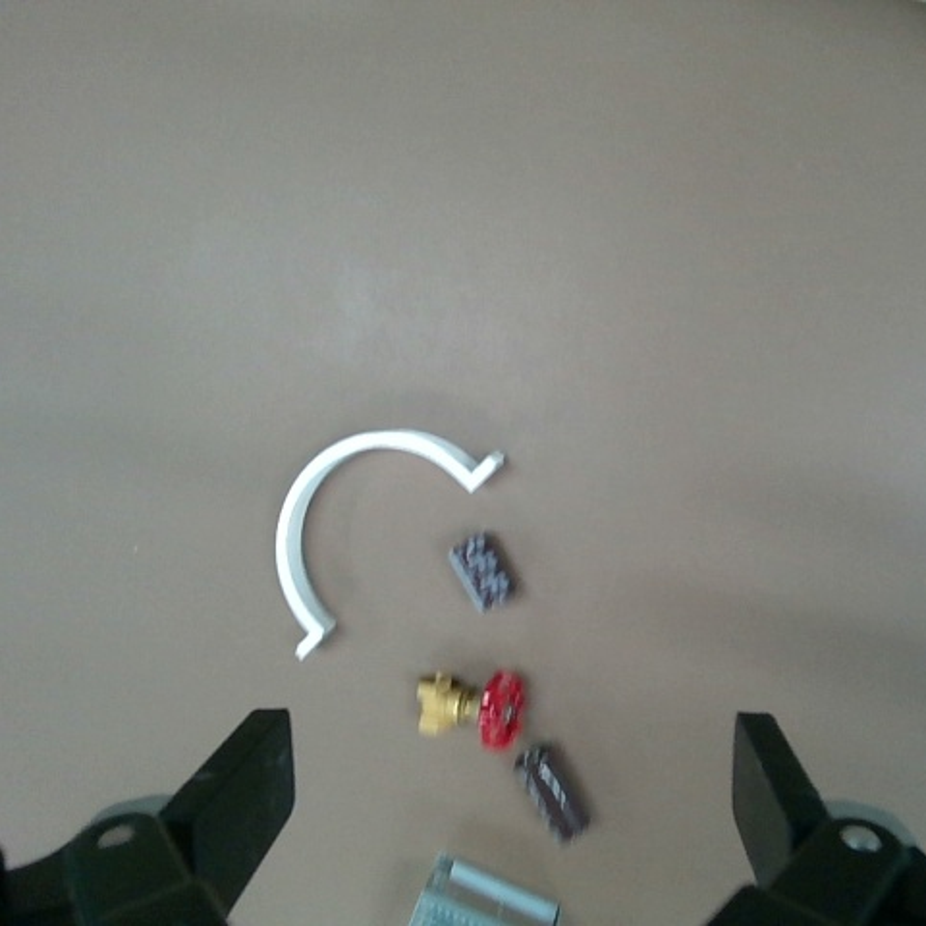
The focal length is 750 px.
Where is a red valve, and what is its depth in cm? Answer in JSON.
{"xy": [500, 714], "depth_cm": 49.3}
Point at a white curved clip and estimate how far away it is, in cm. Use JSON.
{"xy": [423, 444], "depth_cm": 50.9}
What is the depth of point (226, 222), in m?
0.529
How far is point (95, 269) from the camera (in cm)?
54.3
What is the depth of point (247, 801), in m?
0.129
